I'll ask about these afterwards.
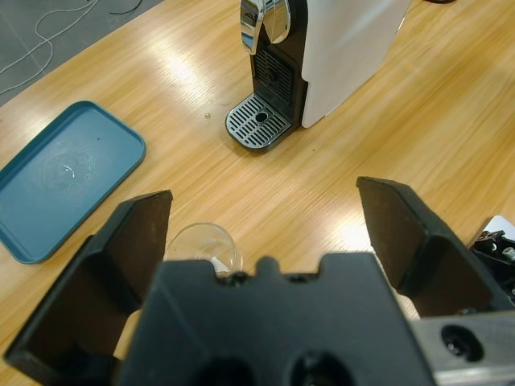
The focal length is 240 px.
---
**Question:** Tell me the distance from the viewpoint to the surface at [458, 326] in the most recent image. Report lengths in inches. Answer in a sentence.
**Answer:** From where the picture was taken, the surface at [458, 326] in the most recent image is about 1.9 inches away.

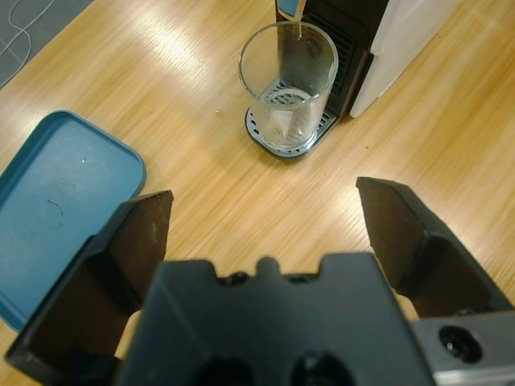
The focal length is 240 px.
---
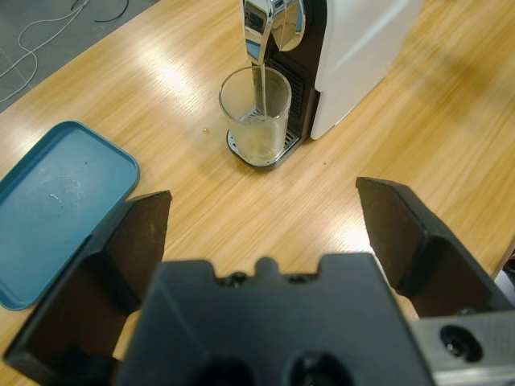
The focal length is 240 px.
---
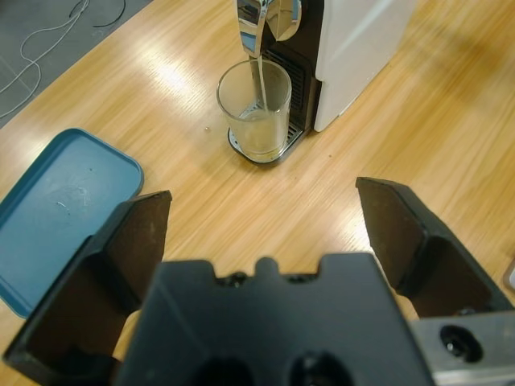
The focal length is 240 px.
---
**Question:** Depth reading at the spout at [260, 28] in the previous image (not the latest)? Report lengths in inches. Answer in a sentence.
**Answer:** The depth of the spout at [260, 28] in the previous image (not the latest) is 7.3 inches.

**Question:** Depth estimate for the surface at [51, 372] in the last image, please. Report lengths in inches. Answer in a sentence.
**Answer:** The distance from the camera to the surface at [51, 372] in the last image is 2.0 inches.

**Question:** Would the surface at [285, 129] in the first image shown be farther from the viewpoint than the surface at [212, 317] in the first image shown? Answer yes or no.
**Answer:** Yes.

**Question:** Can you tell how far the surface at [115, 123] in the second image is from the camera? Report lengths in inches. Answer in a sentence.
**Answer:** The camera sees the surface at [115, 123] in the second image at a depth of 11.9 inches.

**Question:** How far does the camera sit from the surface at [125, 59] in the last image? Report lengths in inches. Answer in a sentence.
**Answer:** In camera coordinates, the surface at [125, 59] in the last image has a depth of 15.7 inches.

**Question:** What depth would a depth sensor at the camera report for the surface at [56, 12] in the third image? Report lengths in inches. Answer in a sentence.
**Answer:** Looking through the camera, the surface at [56, 12] in the third image is about 62.3 inches away.

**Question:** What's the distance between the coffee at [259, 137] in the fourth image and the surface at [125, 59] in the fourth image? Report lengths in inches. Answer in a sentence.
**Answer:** As the crow flies, the coffee at [259, 137] in the fourth image to the surface at [125, 59] in the fourth image is 12.5 inches.

